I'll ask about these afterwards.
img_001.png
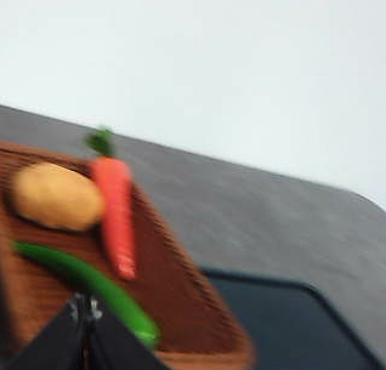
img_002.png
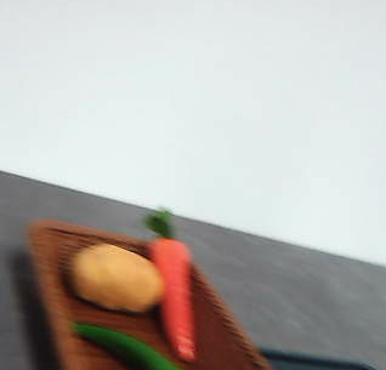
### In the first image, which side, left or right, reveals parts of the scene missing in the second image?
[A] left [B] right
B

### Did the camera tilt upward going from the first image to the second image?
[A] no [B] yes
B

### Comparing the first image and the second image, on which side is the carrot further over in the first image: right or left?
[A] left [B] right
A

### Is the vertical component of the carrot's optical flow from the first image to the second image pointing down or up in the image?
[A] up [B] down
B

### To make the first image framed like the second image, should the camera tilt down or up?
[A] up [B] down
A

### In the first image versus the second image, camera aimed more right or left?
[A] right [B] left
A

